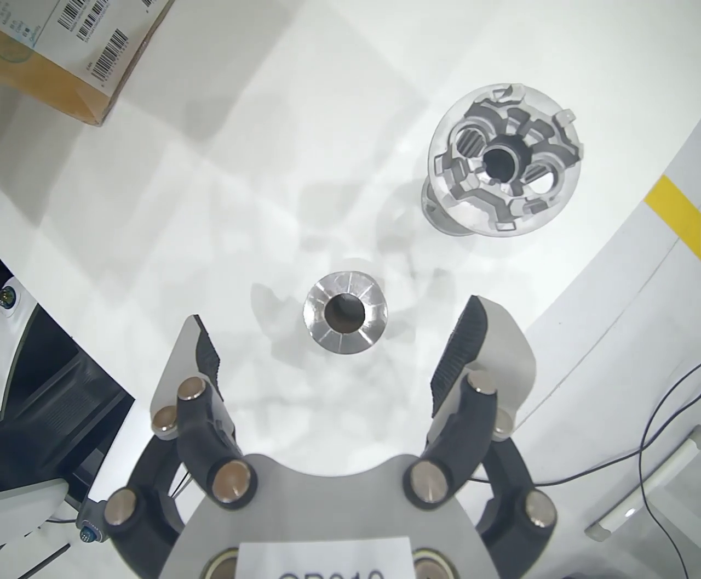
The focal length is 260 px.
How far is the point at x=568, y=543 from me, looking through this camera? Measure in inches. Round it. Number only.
30
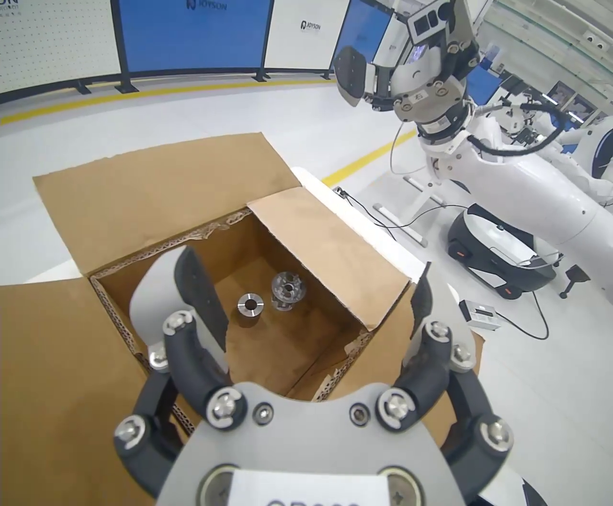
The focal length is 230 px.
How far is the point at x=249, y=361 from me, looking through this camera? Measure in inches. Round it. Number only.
14
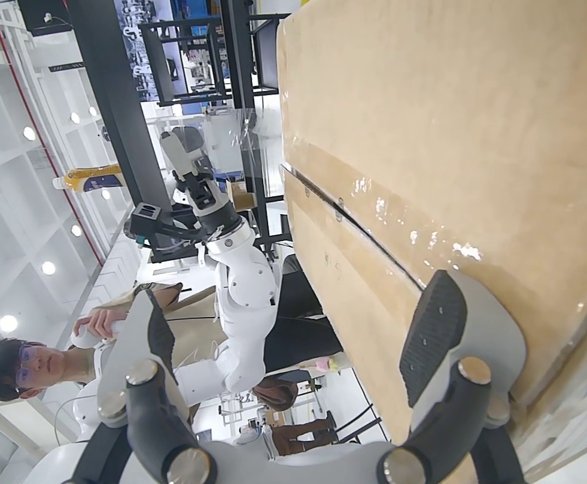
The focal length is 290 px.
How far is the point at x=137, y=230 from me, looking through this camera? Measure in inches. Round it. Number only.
16
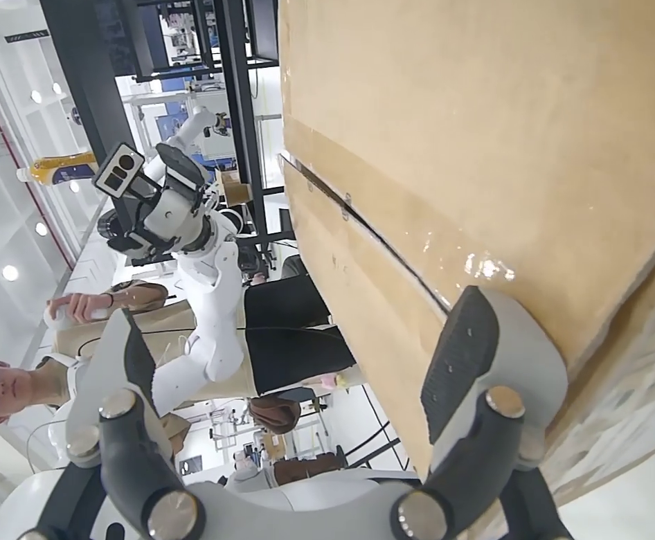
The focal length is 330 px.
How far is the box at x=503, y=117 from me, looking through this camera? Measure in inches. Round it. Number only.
4
